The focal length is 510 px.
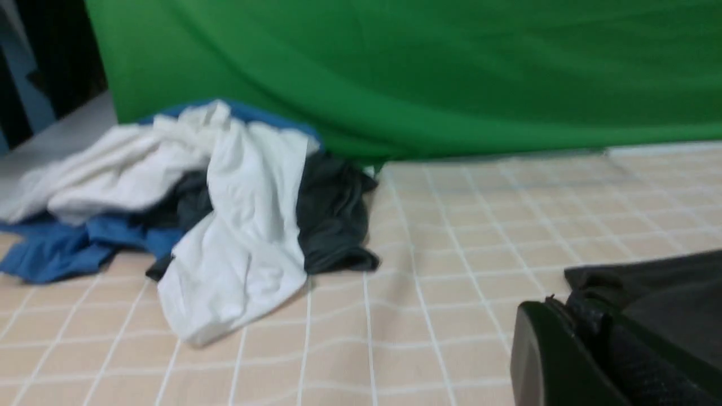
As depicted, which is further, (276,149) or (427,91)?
(427,91)

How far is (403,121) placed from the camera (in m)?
0.66

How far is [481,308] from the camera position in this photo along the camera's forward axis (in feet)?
1.31

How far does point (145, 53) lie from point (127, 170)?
18.1 cm

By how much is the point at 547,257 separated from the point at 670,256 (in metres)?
0.11

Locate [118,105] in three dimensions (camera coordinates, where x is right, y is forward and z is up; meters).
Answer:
(-0.317, 0.663, 0.135)

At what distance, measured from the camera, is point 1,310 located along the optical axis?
1.398ft

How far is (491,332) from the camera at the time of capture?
0.38 meters

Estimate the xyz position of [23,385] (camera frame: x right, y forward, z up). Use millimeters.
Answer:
(-232, 349, -121)

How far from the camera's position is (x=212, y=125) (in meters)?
0.56

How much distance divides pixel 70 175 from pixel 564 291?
48.1cm

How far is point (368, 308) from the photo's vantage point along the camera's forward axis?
40.4 cm

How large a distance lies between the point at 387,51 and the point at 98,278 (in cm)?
40.0

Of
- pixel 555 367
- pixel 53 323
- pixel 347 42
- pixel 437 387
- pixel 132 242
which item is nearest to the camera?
pixel 555 367

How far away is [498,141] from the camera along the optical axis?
677 millimetres

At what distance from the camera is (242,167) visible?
49.7 centimetres

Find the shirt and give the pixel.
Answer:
(665, 287)

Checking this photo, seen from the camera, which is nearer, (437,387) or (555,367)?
(555,367)
